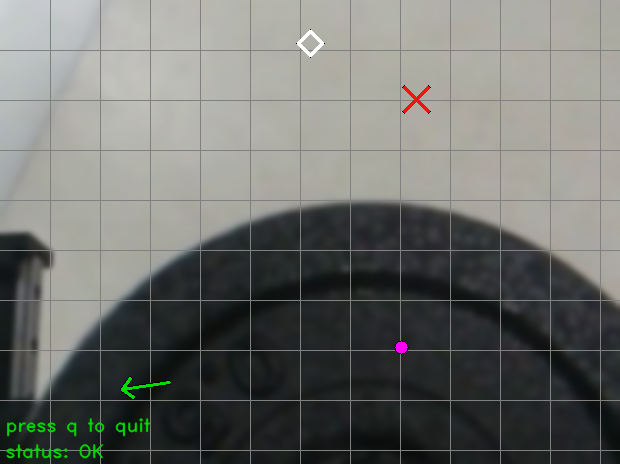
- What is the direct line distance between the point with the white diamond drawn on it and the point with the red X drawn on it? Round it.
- approx. 13 cm
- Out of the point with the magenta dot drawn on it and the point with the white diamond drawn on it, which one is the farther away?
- the point with the white diamond drawn on it
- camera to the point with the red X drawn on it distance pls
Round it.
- approx. 40 cm
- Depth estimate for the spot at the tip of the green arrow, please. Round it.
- approx. 9 cm
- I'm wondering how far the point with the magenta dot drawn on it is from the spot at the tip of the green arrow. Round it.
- approx. 3 cm
